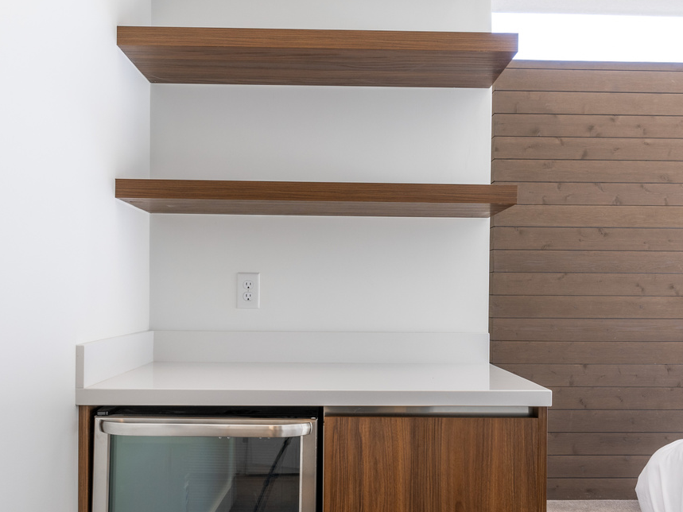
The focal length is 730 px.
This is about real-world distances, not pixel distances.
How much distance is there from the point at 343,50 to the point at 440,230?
27.1 inches

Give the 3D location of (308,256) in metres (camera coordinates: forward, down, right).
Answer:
(2.38, 0.01, -0.11)

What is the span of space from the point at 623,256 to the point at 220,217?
8.42 feet

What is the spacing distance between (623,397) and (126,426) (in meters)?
3.13

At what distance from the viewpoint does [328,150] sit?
2.41 metres

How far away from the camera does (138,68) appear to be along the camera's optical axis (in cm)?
221

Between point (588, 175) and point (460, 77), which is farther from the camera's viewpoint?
point (588, 175)

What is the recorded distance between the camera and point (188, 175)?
94.3 inches

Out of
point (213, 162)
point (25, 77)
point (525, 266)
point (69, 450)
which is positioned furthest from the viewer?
point (525, 266)

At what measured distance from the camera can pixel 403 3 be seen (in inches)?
94.7

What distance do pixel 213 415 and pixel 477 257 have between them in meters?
1.10

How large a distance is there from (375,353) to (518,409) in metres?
0.70

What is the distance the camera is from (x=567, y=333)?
4012 mm

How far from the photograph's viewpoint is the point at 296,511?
1.70 meters

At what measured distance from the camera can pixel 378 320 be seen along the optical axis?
2.38 metres

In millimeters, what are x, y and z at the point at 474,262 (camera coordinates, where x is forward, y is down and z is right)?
(2410, 27, 436)

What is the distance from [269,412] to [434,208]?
32.7 inches

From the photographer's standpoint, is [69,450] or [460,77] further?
[460,77]

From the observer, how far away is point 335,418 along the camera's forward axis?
5.55 feet

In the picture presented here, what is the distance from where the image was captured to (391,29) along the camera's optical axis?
242 centimetres

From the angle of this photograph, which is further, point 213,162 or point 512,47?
point 213,162

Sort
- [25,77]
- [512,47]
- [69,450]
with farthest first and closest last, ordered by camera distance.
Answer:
[512,47], [69,450], [25,77]

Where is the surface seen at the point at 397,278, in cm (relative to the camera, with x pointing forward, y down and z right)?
(239, 8, 18)
